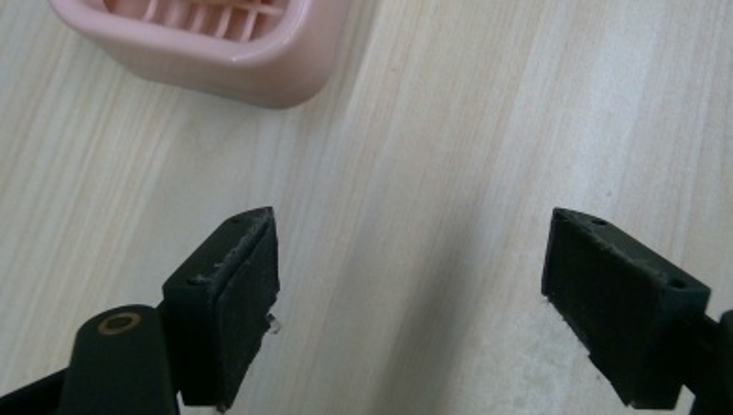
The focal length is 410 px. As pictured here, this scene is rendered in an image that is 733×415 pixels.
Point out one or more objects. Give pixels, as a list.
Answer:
- dish (203, 32)

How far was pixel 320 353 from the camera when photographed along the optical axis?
14.0 centimetres

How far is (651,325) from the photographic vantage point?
0.066 metres

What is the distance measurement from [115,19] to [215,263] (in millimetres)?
96

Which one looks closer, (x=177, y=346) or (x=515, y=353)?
(x=177, y=346)

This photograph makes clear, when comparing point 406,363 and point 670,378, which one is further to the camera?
point 406,363

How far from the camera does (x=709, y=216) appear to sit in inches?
5.23

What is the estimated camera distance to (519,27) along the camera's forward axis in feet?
0.472

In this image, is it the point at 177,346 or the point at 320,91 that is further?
the point at 320,91

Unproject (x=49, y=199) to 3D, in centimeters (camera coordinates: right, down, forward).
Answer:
(-11.8, -0.3, 15.3)

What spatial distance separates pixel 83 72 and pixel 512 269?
0.571ft

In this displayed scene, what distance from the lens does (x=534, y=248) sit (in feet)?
0.449

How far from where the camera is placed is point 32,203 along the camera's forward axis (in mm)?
154

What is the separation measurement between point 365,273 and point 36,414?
0.311 feet

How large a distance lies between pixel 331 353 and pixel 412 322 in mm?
30

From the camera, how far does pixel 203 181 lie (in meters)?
0.149

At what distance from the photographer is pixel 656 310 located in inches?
2.56

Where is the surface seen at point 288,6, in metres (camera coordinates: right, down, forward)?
(-0.022, -0.058, 0.117)
